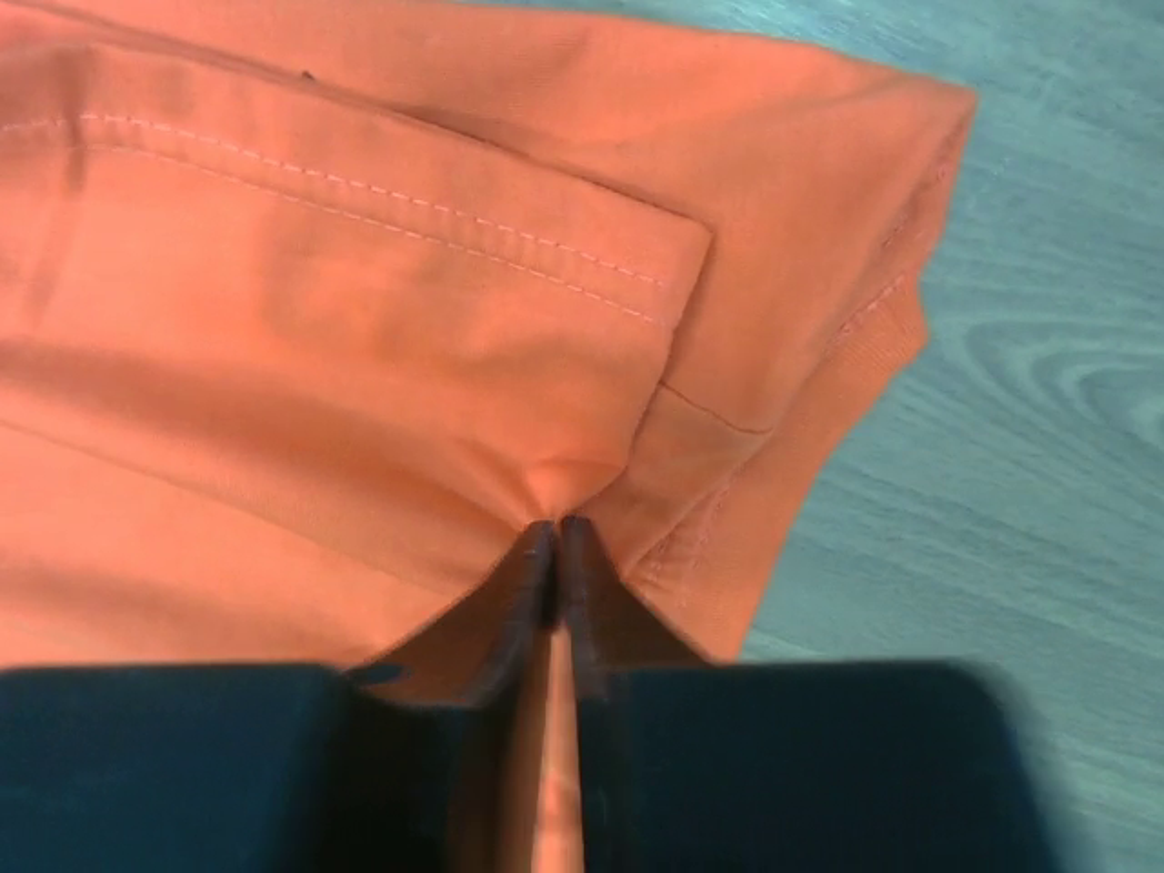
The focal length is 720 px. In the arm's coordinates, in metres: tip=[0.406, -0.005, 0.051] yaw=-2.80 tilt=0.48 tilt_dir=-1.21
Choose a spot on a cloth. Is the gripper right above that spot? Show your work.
Cloth: pixel (382, 282)
Spot straight below the gripper: (564, 493)
Error right in the picture ≈ -0.035 m
Error up in the picture ≈ 0.050 m
Picture right, in the arm's axes = (cos(yaw), sin(yaw)) = (cos(-2.80), sin(-2.80)) = (-0.942, -0.335)
Picture up, in the arm's axes = (-sin(yaw), cos(yaw)) = (0.335, -0.942)
Move = error right × picture right + error up × picture up = -0.035 × (-0.942, -0.335) + 0.050 × (0.335, -0.942) = (0.050, -0.035) m
Goal = tip + move = (0.406, -0.005) + (0.050, -0.035) = (0.456, -0.040) m
Length of the move = √(0.050² + (-0.035)²) = 0.061 m
Lined up (within 0.02 m)? 0.061 ≥ 0.02, so no
